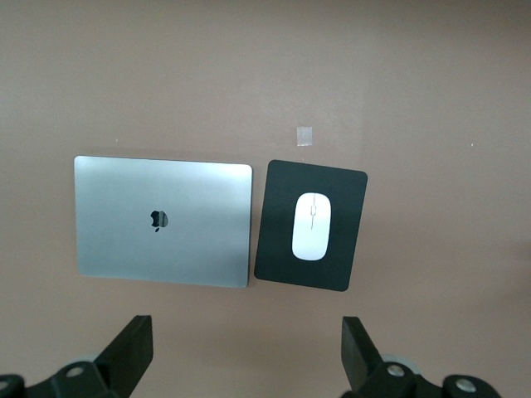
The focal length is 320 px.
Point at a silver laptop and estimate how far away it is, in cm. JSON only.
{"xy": [158, 220], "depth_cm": 54.1}
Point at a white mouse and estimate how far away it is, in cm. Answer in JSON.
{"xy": [312, 209], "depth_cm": 53.2}
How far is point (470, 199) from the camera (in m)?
0.516
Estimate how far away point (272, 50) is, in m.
0.503
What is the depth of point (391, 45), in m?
0.490
